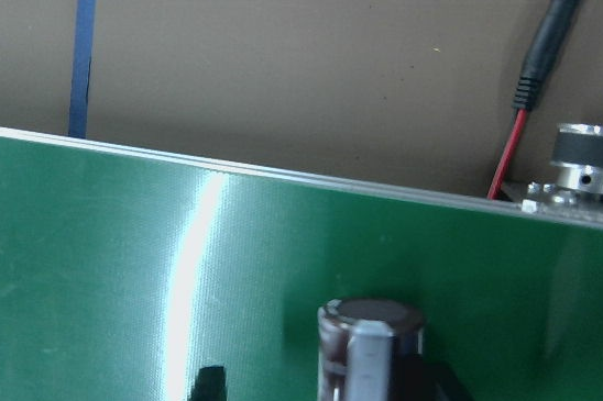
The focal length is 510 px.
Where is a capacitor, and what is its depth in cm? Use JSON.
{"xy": [371, 349], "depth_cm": 14.2}
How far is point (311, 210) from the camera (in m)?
0.167
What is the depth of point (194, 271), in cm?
18.2
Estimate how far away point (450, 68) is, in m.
0.211
